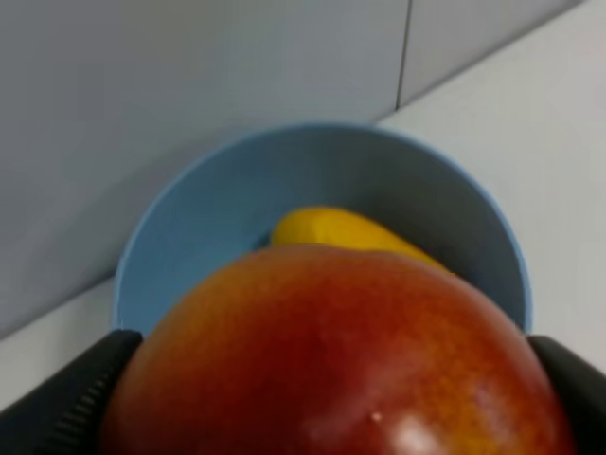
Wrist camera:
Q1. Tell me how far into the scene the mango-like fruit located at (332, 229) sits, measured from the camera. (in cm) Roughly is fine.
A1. 34

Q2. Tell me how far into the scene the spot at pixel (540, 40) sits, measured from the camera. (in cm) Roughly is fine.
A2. 52

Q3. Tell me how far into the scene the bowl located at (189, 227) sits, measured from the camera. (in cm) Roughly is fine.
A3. 36

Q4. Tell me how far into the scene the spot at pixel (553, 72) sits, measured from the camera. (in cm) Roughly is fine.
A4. 49

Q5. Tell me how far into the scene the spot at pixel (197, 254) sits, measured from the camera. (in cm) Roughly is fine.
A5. 37

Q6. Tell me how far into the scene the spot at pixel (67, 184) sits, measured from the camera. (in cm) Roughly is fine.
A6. 34

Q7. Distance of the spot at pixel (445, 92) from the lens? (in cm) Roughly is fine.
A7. 49

